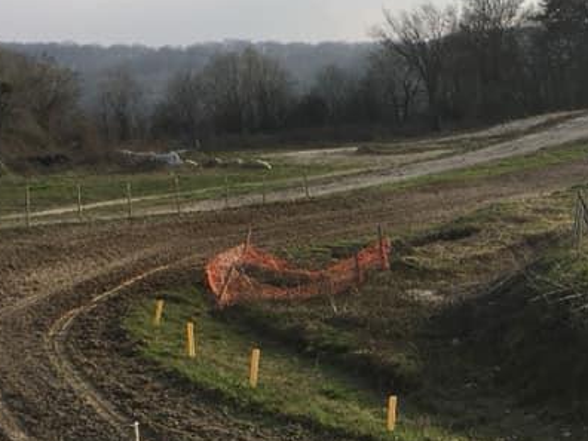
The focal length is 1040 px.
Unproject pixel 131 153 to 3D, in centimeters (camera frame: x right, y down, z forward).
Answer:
(-812, -328, 5478)

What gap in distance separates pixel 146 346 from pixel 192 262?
7.69m

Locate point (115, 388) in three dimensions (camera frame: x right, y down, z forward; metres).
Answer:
(-3.08, 2.92, 18.28)

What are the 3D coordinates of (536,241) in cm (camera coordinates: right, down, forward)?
(656, 54, 2764)

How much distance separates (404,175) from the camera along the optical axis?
44.8m

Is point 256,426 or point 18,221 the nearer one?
point 256,426

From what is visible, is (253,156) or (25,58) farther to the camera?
(25,58)

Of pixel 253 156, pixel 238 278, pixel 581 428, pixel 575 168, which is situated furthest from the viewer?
pixel 253 156

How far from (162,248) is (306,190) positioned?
12.0 meters

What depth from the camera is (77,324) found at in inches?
891

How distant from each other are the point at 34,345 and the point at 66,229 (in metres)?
13.3

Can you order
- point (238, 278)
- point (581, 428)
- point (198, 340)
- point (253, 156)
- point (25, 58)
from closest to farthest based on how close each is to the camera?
point (581, 428)
point (198, 340)
point (238, 278)
point (253, 156)
point (25, 58)

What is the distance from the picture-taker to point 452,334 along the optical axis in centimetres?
2120

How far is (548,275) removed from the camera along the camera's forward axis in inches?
842

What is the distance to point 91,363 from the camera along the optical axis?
19.9 m

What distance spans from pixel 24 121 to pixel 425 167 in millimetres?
25630

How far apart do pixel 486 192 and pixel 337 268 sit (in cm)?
1303

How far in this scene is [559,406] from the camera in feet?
55.7

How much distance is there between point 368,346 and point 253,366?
3.21 meters

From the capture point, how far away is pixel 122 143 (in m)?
66.8

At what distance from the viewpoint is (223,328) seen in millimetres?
23051

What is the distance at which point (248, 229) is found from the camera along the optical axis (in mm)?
32392

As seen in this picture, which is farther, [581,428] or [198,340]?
[198,340]
